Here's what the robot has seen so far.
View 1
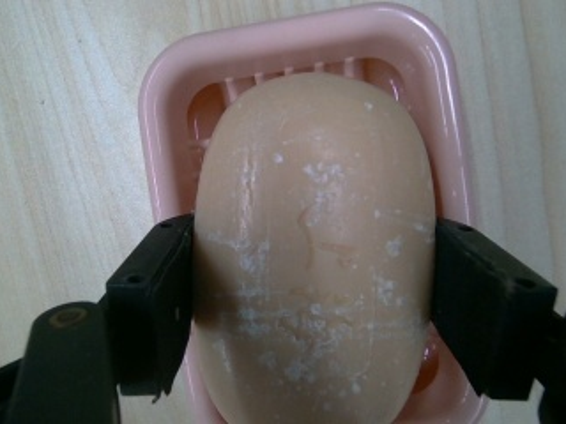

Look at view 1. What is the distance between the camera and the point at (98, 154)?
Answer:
13.6 centimeters
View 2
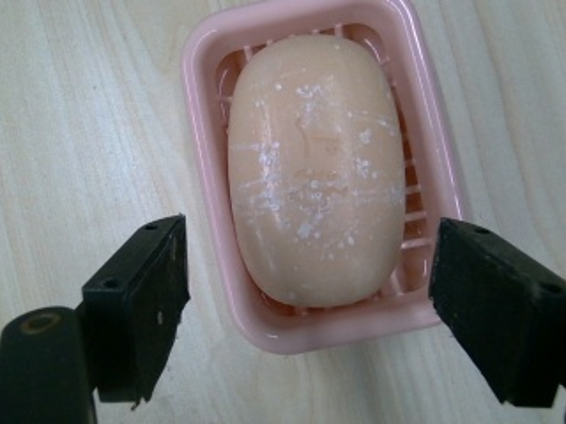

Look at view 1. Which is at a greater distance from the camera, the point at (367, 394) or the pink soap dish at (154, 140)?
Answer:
the pink soap dish at (154, 140)
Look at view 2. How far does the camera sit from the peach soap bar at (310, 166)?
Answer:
11.9 centimeters
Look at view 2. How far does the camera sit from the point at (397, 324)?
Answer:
12.9 centimeters
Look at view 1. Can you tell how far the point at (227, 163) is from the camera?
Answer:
7.7 centimeters
